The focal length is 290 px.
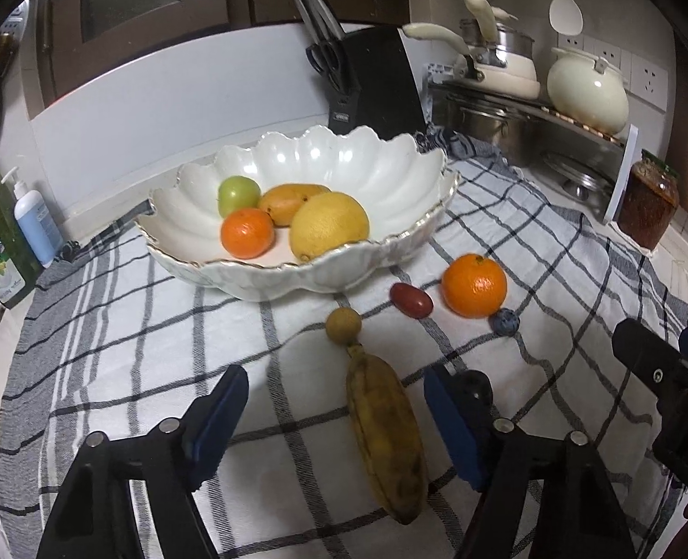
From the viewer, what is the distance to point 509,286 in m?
0.210

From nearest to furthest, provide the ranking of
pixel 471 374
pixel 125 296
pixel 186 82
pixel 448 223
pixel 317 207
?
pixel 471 374 < pixel 317 207 < pixel 125 296 < pixel 448 223 < pixel 186 82

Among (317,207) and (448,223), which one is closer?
(317,207)

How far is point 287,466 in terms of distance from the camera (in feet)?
0.396

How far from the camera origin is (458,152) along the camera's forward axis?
42.1 cm

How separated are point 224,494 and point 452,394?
0.405ft

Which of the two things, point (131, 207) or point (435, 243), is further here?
point (131, 207)

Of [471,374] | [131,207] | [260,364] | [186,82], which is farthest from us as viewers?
[131,207]

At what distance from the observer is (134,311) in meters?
0.205

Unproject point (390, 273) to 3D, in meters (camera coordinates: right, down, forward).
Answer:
(0.037, -0.005, 0.225)

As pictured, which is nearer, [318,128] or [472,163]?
[318,128]

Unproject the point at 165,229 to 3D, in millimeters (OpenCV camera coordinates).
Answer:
(-159, -47, 217)

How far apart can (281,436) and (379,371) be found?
0.064 meters

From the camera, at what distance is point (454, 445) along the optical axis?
73mm

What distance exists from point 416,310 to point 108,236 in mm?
401

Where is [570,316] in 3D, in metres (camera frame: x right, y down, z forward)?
(0.189, 0.028, 0.181)

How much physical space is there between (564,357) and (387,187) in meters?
0.242

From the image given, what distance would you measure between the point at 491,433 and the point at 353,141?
34.4cm

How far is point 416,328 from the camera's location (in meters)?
0.184

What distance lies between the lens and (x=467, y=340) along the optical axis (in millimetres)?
174

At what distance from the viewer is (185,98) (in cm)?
33.2

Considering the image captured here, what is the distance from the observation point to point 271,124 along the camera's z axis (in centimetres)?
43.7
